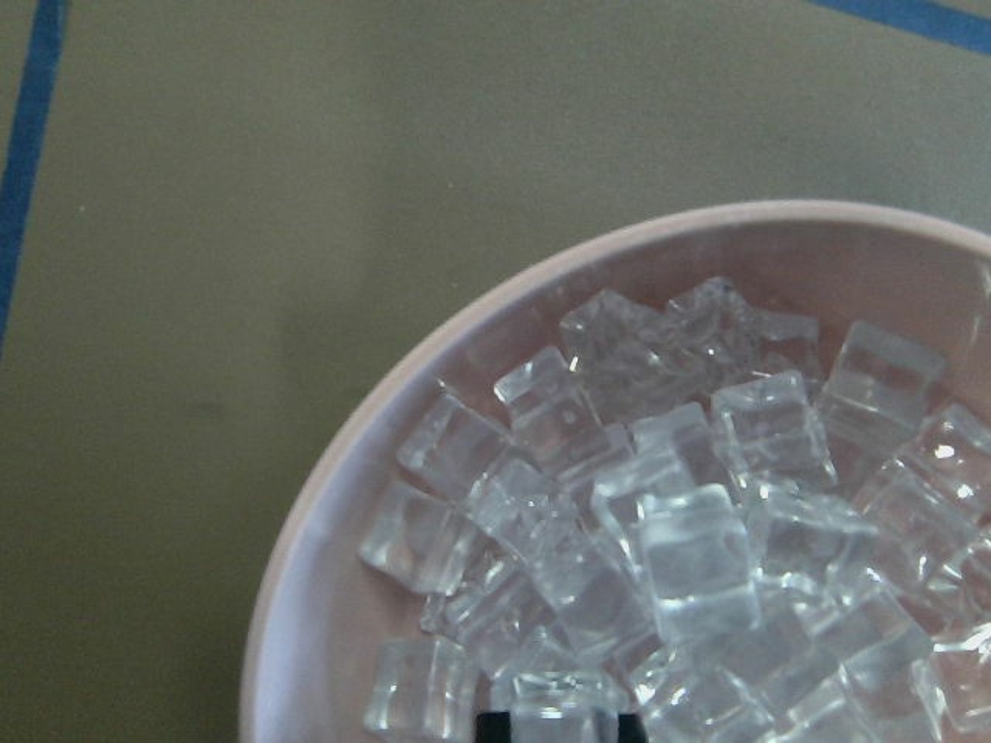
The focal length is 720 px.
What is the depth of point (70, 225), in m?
0.217
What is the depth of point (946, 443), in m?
0.176
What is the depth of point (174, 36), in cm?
21.1
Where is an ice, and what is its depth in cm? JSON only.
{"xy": [421, 703], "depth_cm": 18.4}
